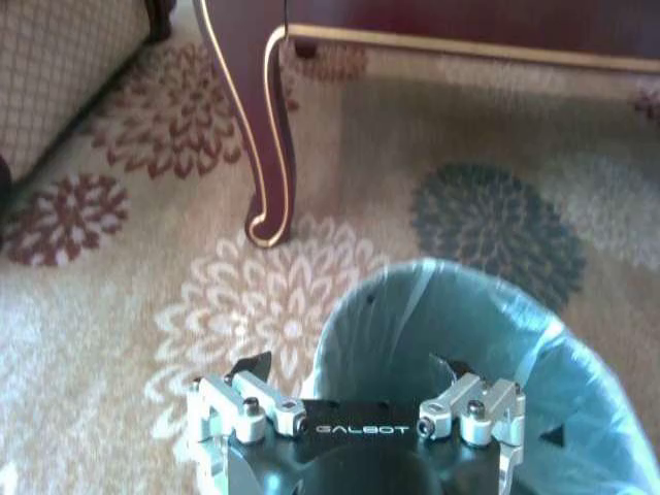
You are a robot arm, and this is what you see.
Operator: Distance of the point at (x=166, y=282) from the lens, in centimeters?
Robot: 65.0
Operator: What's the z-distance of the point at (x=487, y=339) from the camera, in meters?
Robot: 0.333
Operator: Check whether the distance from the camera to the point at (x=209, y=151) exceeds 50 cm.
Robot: yes
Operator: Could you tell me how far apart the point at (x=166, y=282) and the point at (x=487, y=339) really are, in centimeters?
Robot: 57.5
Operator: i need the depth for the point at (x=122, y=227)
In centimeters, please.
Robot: 72.0
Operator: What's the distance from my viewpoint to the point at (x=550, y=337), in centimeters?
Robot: 29.1
